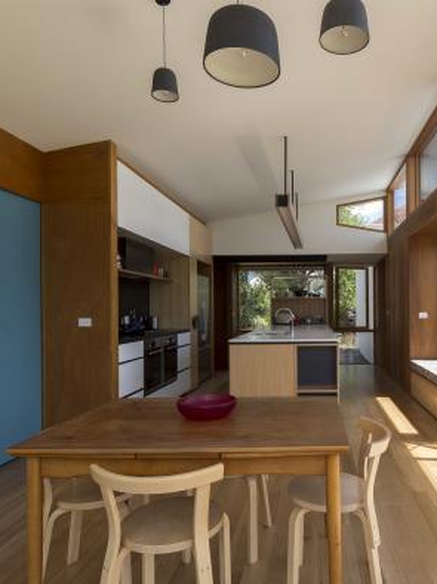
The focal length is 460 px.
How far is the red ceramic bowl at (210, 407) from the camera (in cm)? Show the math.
Edge pixels: (176, 405), (236, 405)
True span ~ 26.9 cm
Span in the image = 236 - 176 = 60 px
Depth = focal length * true span / span in the image = 460 * 26.9 / 60 = 206.2 cm
